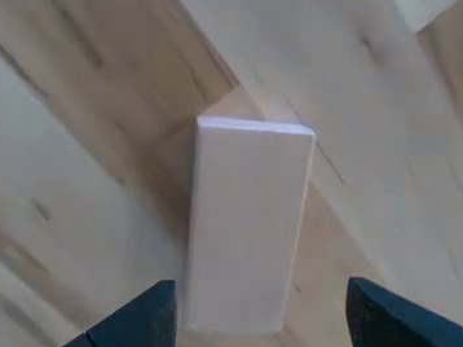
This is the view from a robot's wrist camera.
The physical length of the small pale wooden block comes to roughly 6.3 cm.
The small pale wooden block is at a depth of 11.2 cm.
To grasp the small pale wooden block, the gripper must open about 3.0 cm.
